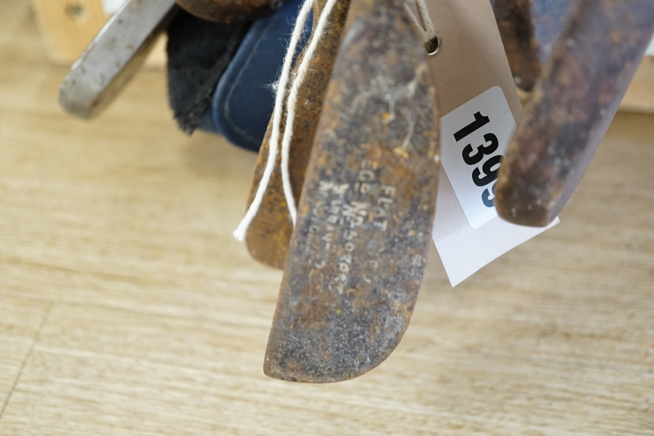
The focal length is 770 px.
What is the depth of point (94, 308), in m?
0.331
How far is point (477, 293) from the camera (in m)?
0.335
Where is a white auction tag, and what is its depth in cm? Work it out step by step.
Location: (476, 151)
Edges: (471, 226), (482, 93)
Span in the image = sqrt((482 - 471)^2 + (226 - 93)^2) = 133 px
Real span ≈ 4.6 cm
Depth = focal length * real span / span in the image = 770 * 4.6 / 133 = 26.6 cm
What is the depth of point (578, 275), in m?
0.340
